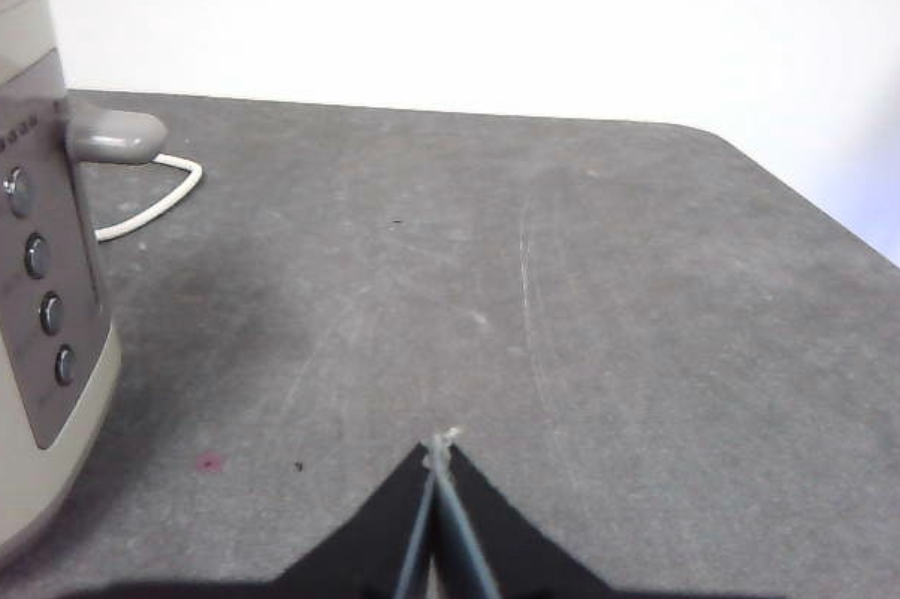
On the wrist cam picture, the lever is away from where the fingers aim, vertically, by 50 mm up.
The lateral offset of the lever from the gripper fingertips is 110 mm to the left.
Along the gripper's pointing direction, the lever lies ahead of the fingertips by 117 mm.
